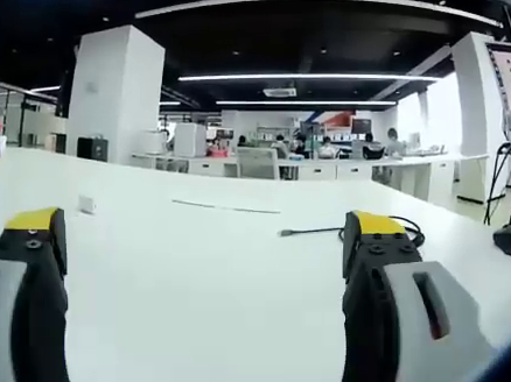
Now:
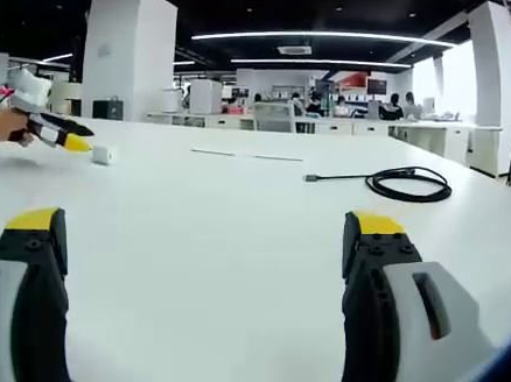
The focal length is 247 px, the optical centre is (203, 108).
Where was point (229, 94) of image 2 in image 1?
[213, 135]
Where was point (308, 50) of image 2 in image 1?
[293, 92]
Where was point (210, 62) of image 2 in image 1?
[196, 103]
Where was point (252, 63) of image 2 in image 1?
[237, 105]
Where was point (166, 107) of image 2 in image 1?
[150, 149]
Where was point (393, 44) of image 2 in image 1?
[378, 83]
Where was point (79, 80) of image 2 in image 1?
[66, 115]
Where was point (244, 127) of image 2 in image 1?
[227, 173]
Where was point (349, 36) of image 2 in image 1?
[334, 77]
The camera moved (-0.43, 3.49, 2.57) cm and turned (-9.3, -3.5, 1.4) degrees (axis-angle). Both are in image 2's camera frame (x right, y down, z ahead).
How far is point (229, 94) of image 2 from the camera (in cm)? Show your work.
In image 1: (213, 135)
Lens distortion: small
Corrected for the turn = (213, 135) rotated by (9.3, 3.5, -1.4) degrees = (228, 94)
Parallax in x = 228 - 229 = -1 px, too small to triangulate
Estimated depth ~ 537.6 cm
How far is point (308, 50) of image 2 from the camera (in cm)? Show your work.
In image 1: (293, 92)
Lens distortion: too large to triangulate
Estimated depth ~ 502.7 cm
